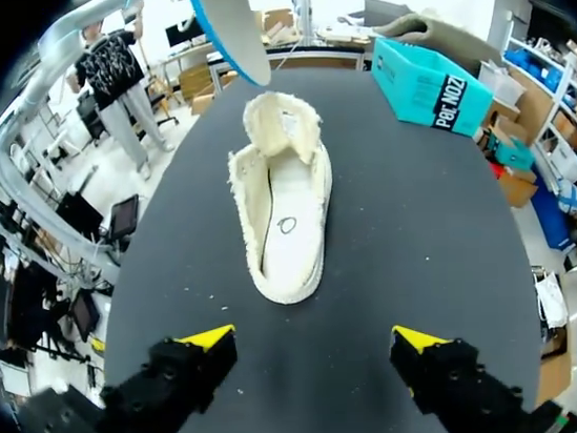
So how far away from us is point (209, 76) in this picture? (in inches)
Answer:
Approximately 89.7 in.
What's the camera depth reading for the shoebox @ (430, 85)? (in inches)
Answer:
Approximately 12.6 in.
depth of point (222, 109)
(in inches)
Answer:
Approximately 20.3 in.
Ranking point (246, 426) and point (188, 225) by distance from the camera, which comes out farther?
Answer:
Point (188, 225).
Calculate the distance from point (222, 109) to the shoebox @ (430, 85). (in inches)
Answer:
Approximately 19.3 in.
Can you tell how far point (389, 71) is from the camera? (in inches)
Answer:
Approximately 16.8 in.
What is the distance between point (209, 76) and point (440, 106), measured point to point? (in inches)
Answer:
Approximately 111.3 in.
